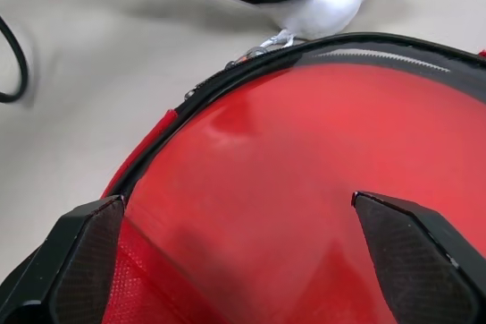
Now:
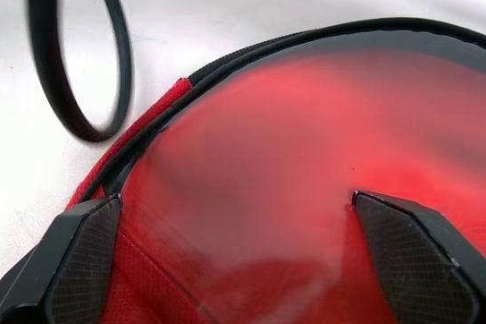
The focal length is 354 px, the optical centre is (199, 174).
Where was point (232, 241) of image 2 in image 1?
[276, 285]
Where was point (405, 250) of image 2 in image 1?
on the gripper
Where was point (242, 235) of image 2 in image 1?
[285, 280]
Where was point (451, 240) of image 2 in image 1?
on the gripper
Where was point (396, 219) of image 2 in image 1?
on the gripper
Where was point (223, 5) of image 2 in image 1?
hidden
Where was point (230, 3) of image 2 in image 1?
hidden
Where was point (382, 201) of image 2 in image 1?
on the gripper
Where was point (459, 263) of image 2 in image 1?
on the gripper
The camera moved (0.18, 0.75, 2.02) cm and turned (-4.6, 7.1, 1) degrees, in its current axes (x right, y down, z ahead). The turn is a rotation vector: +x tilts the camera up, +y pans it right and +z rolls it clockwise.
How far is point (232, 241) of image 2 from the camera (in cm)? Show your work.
Same point in image 1: (276, 285)
Lens distortion: small
Corrected for the turn = (276, 285) rotated by (4.6, -7.1, -1) degrees = (231, 252)
Shift in y = 252 - 241 = 11 px
Pixels from centre = 252 - 174 = 78 px
Depth = (focal length * move down - pixels from centre * move ahead) / shift = (354 * 0.75 - 78 * 2.02) / 11 = (265.5 - 157.56) / 11 = 107.94 / 11 = 9.8 cm
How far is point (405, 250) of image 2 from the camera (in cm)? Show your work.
Same point in image 1: it moves with the camera, so can't triangulate
Depth ~ 7.7 cm
